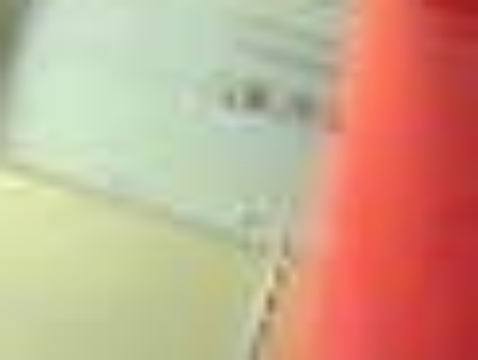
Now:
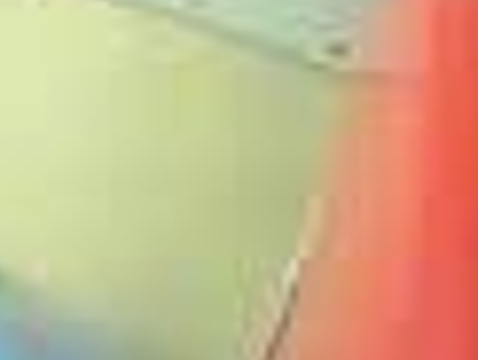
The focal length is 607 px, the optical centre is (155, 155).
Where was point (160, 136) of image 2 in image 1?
[92, 304]
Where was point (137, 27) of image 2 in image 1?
[70, 204]
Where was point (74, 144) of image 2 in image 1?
[11, 312]
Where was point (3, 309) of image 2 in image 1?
out of view
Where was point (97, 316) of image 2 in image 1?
out of view
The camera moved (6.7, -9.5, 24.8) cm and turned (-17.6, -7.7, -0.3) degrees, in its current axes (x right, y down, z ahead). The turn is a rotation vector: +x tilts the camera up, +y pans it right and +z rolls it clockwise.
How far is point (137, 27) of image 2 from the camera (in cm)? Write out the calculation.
In image 1: (70, 204)
Lens distortion: small
Without the rotation = (70, 204) rotated by (17.6, 7.7, 0.3) degrees = (152, 15)
Shift in x = 152 - 137 = 15 px
Pixels from centre = 152 - 155 = -3 px
Depth = (focal length * move right - pixels from centre * move ahead) / shift = (607 * 6.7 - (-3) * 24.8) / 15 = (4066.9 - (-74.4)) / 15 = 4141.3 / 15 = 276.1 cm
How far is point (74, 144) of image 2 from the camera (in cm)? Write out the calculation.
In image 1: (11, 312)
Lens distortion: too large to triangulate
Depth ~ 277.3 cm
